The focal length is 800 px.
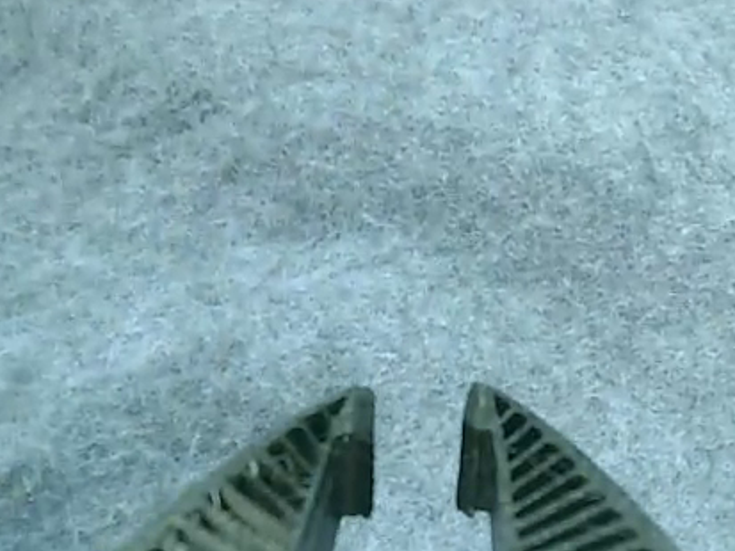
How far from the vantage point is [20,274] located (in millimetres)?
229

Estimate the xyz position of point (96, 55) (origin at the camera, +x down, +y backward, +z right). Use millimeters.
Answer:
(-67, -251, -82)

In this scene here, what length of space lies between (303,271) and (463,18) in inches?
3.95

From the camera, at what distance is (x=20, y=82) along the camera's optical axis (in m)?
0.248

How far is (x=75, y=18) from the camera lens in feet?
0.835

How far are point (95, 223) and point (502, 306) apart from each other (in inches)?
4.67

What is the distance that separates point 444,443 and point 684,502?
6.7 cm

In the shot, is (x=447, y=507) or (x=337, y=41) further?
(x=337, y=41)

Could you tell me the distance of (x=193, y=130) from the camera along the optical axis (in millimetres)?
243

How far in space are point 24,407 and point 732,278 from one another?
0.199 meters

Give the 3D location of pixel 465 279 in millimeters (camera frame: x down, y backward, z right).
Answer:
(1, -231, 28)

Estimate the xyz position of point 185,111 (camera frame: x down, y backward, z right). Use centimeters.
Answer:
(-4.9, -24.5, -5.4)

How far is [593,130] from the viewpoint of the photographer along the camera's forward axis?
24.2 cm

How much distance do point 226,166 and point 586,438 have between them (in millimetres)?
130

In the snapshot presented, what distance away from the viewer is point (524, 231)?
23.3 centimetres

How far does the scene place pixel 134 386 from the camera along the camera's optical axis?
216 millimetres

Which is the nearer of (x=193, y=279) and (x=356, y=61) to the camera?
(x=193, y=279)

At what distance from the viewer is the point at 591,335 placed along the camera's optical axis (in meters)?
0.227

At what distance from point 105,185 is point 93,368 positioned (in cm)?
5.5

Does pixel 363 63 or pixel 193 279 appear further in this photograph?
pixel 363 63

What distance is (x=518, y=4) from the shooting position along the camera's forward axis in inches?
10.36
